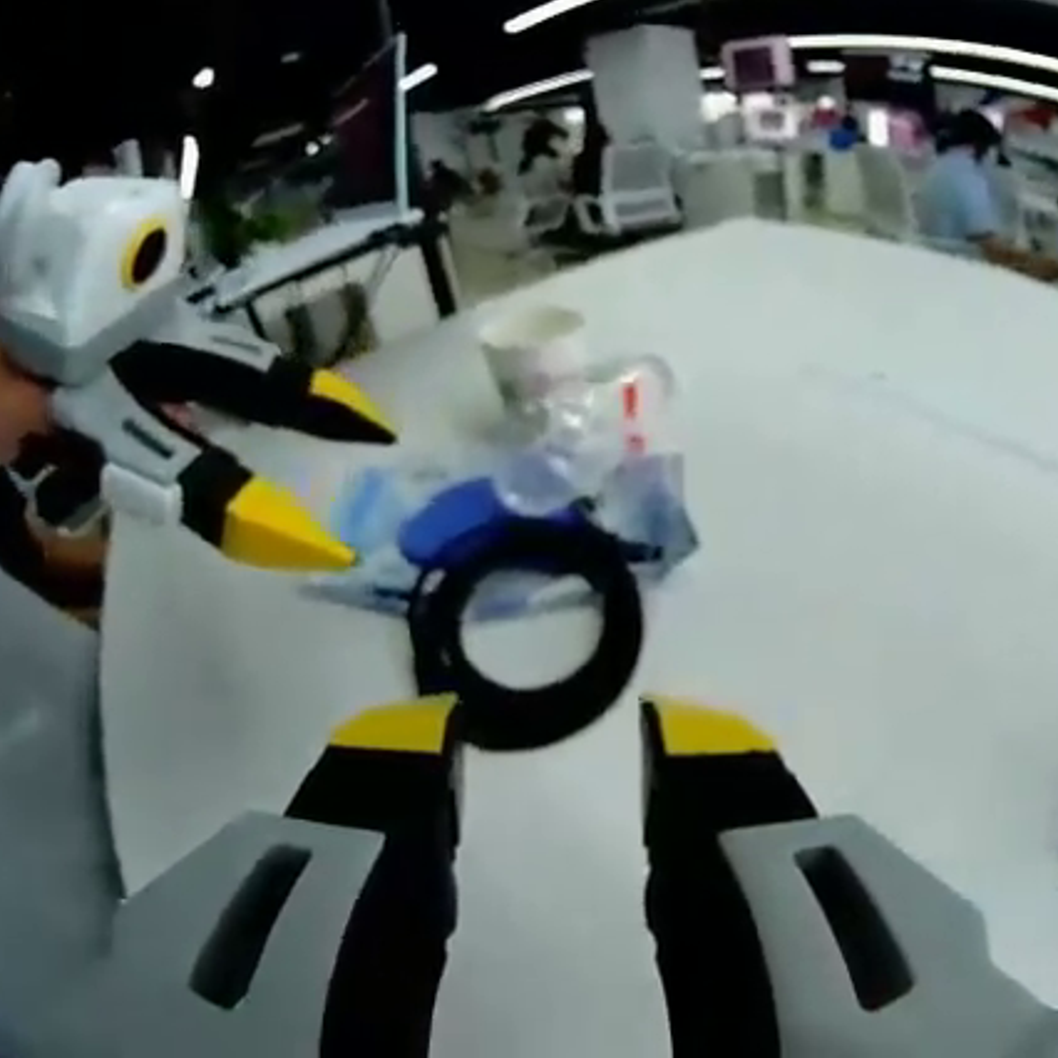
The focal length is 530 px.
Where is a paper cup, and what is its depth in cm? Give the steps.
Location: (532, 348)
Endpoints: (492, 370), (583, 335)
Size in pixels = sqrt((583 - 492)^2 + (370 - 335)^2) = 97 px
Physical size: about 6.1 cm
Distance from the camera = focal length * physical size / size in pixels = 530 * 6.1 / 97 = 33.3 cm
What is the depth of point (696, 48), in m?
4.15
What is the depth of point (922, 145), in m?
1.99
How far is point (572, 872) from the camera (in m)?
0.14
